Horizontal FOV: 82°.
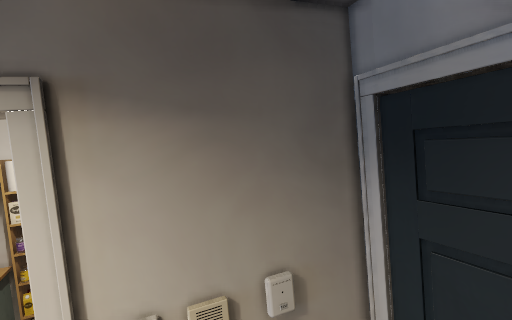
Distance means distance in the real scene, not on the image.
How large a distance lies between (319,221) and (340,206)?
0.09m

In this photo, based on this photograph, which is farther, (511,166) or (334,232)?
(334,232)

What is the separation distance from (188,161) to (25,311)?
3149mm

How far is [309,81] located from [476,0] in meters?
0.44

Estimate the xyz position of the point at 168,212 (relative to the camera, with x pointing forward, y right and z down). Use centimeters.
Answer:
(77.4, -22.8, 13.7)

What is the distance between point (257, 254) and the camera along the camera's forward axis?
0.88 m

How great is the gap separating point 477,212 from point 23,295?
11.904ft

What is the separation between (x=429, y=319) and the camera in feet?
2.76

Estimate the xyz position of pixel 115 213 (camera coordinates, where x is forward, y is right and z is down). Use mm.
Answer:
(724, -343, 131)

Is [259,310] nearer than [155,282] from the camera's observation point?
No

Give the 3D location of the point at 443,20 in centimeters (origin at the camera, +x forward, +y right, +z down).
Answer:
(70.8, 44.8, -33.3)

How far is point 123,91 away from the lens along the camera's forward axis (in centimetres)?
72.6

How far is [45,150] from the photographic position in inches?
25.38

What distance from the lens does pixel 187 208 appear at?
0.79 metres

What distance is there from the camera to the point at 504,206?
639 mm

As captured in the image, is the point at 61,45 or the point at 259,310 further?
the point at 259,310

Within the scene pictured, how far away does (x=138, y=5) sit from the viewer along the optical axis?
0.73m

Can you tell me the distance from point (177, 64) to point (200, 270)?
1.822 ft

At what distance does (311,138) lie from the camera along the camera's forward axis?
943 mm

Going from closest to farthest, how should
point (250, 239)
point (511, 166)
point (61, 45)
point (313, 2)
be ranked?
point (511, 166) → point (61, 45) → point (250, 239) → point (313, 2)

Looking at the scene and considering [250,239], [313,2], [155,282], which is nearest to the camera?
[155,282]

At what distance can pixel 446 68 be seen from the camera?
0.70m

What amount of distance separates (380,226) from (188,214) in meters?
0.60
